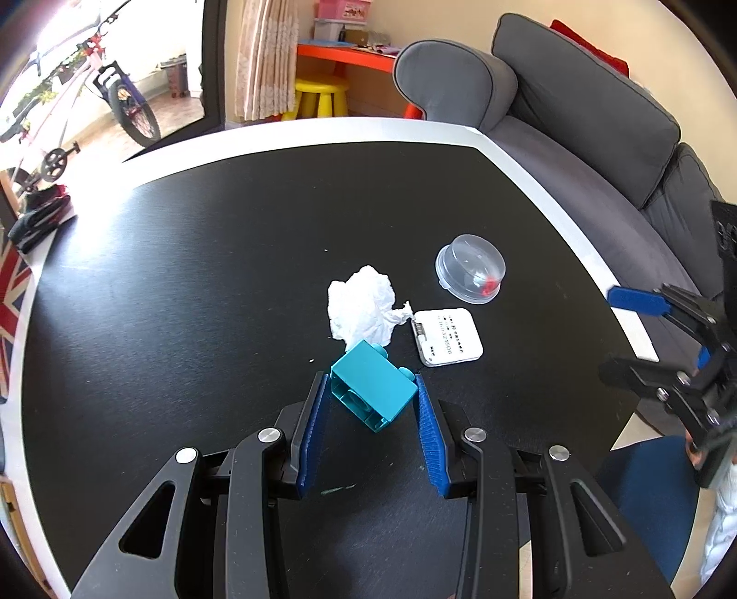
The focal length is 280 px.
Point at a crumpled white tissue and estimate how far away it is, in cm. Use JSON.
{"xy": [362, 304], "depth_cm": 15.5}
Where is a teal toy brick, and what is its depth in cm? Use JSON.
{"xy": [371, 390], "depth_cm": 10.4}
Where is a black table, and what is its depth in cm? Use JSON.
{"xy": [184, 277], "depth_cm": 18.0}
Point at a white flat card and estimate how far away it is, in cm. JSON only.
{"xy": [449, 337], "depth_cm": 18.7}
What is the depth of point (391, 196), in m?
0.27
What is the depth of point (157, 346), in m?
0.15
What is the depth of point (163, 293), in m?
0.17
